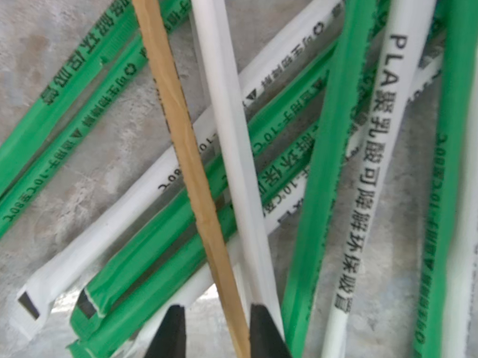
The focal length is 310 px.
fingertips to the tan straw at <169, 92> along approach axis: 0.032 m
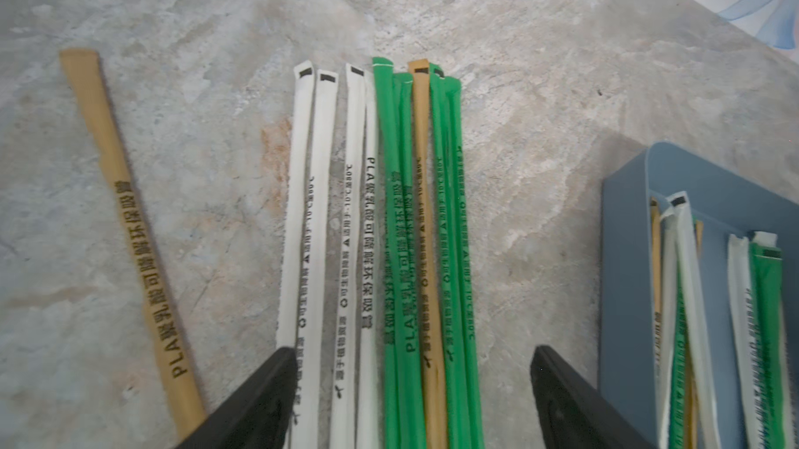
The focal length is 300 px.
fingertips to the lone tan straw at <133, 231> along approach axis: 0.052 m
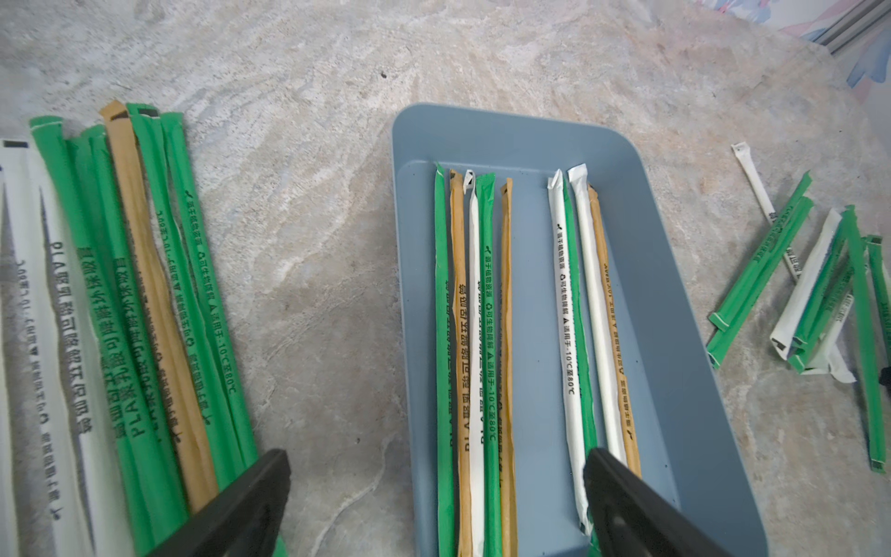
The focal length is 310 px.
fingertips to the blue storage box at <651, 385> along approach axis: 0.099 m
